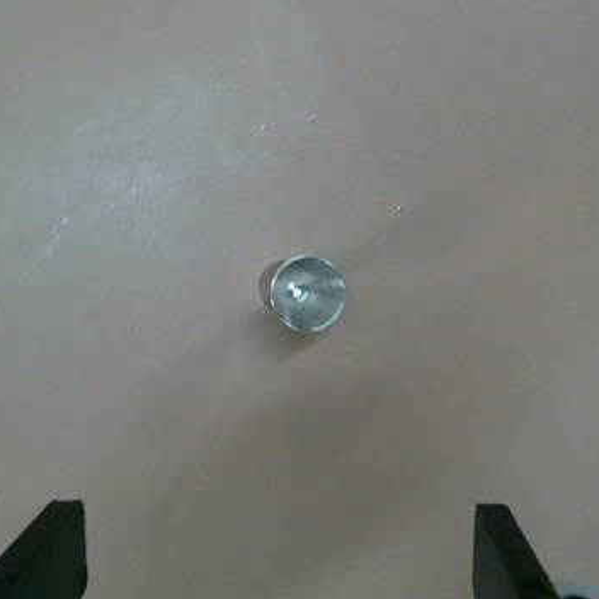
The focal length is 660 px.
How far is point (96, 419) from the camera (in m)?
0.504
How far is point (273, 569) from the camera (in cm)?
53.2
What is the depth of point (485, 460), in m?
0.566
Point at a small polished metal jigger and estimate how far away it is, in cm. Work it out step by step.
Location: (307, 296)
Edges: (272, 276), (342, 311)
Size in pixels = √((342 − 272)² + (311 − 276)²) = 78 px
Physical size ≈ 5.0 cm
Distance = focal length × physical size / size in pixels = 660 × 5.0 / 78 = 42.3 cm
